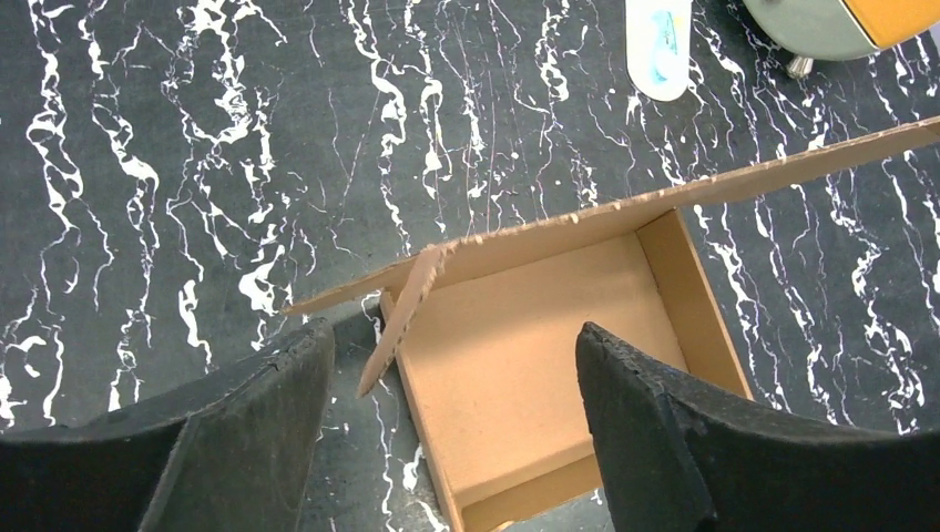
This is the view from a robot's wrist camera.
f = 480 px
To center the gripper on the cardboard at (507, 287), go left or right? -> right
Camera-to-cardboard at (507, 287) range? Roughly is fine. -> 0.43 metres
